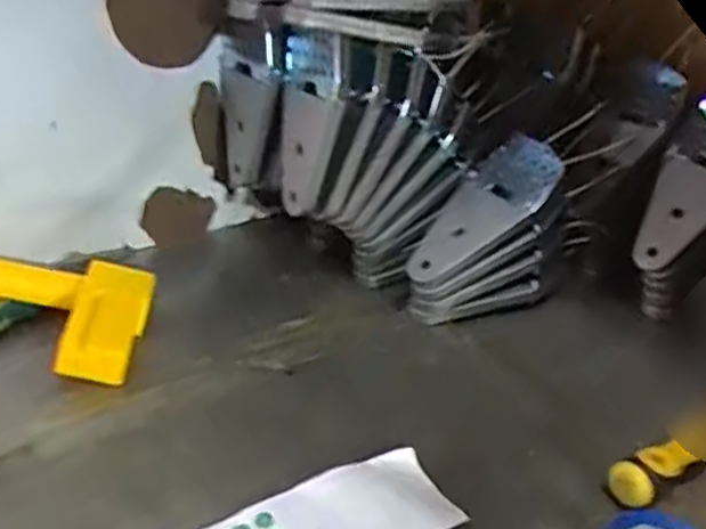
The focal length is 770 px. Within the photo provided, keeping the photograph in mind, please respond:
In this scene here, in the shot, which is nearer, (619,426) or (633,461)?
(633,461)

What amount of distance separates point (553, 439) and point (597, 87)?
0.313 m

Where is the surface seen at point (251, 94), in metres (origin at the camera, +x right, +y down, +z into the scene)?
(-0.078, -0.130, 0.588)

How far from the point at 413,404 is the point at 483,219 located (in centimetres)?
15.2

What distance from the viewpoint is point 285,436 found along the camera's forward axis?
0.487m

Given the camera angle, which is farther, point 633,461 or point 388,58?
point 388,58

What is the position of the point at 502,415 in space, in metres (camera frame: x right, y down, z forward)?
(0.096, 0.097, 0.498)

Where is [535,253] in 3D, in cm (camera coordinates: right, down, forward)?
(14.0, -0.8, 59.3)

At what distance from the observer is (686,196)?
0.596 metres

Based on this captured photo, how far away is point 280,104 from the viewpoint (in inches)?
22.71

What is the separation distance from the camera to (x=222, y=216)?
0.679 m

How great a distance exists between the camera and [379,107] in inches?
21.19

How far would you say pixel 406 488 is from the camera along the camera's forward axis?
1.437ft

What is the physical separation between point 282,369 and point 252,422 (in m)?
0.049

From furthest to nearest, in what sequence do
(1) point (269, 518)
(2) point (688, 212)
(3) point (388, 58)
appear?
(2) point (688, 212)
(3) point (388, 58)
(1) point (269, 518)

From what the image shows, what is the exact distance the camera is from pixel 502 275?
59.0cm

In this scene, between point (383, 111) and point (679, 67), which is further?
point (679, 67)

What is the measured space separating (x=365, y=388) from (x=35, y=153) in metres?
0.346

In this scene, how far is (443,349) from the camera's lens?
561mm

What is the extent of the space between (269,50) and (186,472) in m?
0.293

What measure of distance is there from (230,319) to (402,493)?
0.242m

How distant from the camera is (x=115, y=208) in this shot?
1.993 feet

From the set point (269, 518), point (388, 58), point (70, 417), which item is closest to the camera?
point (269, 518)
